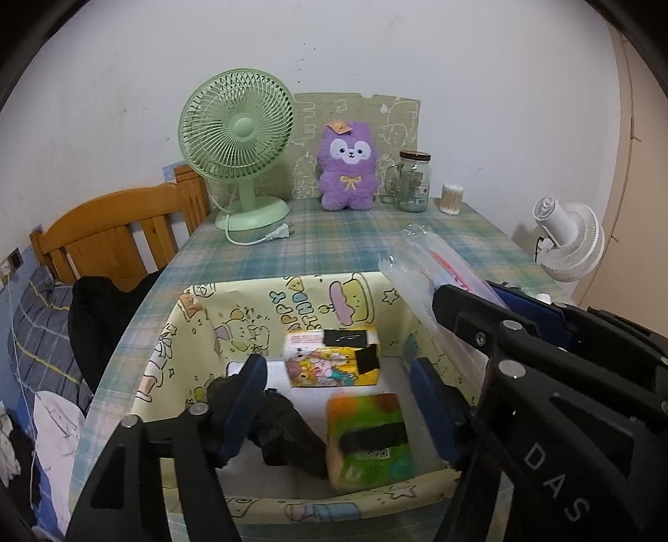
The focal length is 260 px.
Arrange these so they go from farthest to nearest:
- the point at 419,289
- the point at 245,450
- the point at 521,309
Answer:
1. the point at 245,450
2. the point at 419,289
3. the point at 521,309

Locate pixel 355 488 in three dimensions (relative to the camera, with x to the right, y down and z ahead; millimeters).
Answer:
(12, 124, 127)

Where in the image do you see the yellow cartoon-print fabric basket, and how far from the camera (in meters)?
[292, 300], 0.190 meters

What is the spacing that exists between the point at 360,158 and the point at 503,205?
53.0cm

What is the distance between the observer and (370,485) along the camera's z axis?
0.13 m

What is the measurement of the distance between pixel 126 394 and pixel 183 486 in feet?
0.82

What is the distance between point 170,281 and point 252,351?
25.0 cm

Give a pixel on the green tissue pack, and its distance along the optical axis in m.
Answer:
[368, 442], 0.147 m

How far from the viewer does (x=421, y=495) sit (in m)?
0.07

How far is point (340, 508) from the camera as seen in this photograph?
0.07 meters

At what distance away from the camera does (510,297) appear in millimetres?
101

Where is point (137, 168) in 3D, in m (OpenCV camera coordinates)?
(-0.557, -0.346, 0.492)

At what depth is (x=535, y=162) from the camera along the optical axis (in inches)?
23.03

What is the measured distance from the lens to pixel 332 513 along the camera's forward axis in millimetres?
69

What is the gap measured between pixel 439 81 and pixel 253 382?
74.4cm

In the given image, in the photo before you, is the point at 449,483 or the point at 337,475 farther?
the point at 337,475

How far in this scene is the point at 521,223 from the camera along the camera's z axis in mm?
730

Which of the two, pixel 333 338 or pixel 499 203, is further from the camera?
pixel 499 203

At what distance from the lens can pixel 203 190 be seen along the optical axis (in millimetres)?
567
